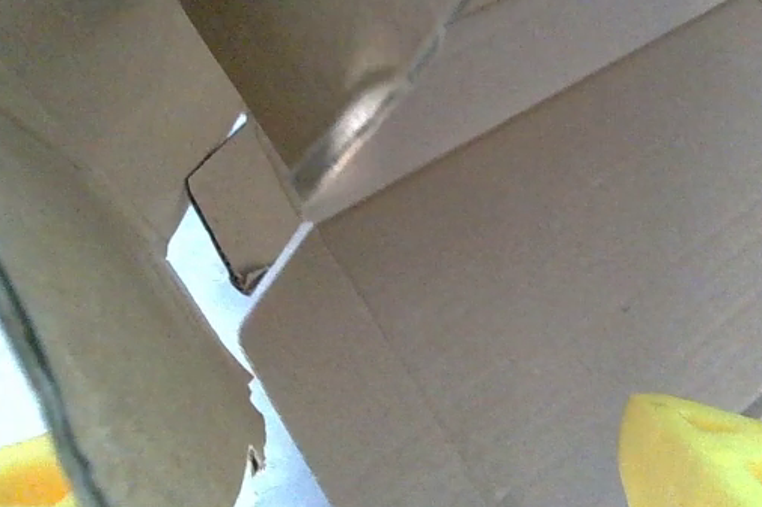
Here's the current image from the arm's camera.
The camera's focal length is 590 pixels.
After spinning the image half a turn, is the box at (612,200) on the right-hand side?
no
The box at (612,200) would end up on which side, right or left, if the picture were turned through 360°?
right
